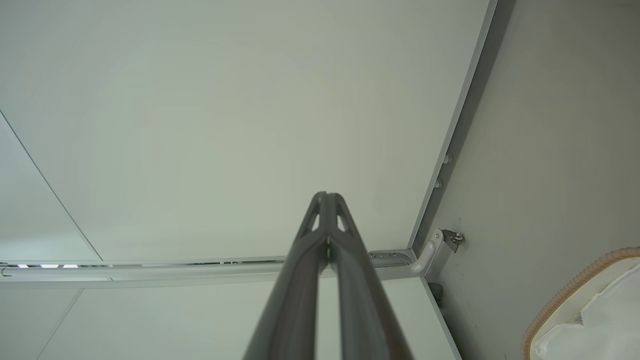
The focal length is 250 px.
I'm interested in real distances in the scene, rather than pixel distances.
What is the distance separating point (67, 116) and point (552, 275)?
1.136m

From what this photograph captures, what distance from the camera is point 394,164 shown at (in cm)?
73.6

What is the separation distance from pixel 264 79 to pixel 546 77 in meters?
0.596

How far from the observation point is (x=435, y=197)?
89.5 centimetres

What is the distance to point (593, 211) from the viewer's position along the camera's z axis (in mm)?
393

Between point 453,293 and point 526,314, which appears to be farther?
point 453,293

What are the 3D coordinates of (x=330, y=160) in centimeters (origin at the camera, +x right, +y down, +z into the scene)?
(3.3, -5.5, 71.3)

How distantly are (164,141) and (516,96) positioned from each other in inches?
33.90

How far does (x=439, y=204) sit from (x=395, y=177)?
237 mm

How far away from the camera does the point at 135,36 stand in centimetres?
50.2

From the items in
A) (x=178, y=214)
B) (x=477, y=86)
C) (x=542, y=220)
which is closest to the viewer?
(x=542, y=220)

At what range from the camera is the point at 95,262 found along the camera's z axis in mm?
843

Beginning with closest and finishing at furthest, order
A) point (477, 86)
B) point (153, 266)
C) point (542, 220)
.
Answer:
point (542, 220), point (477, 86), point (153, 266)

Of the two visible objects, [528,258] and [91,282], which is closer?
[528,258]

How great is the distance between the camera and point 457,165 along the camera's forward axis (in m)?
0.764

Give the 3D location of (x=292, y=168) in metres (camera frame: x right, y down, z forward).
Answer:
(-0.078, -0.031, 0.718)

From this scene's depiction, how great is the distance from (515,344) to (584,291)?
0.357 metres

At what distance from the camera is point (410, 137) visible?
69.0 centimetres

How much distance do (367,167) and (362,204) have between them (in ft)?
0.465

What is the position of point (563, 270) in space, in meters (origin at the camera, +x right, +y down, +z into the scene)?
(0.464, 0.173, 0.444)

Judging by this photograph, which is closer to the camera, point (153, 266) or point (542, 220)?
point (542, 220)

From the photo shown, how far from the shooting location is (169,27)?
500 millimetres

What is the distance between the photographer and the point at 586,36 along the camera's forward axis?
1.276 feet
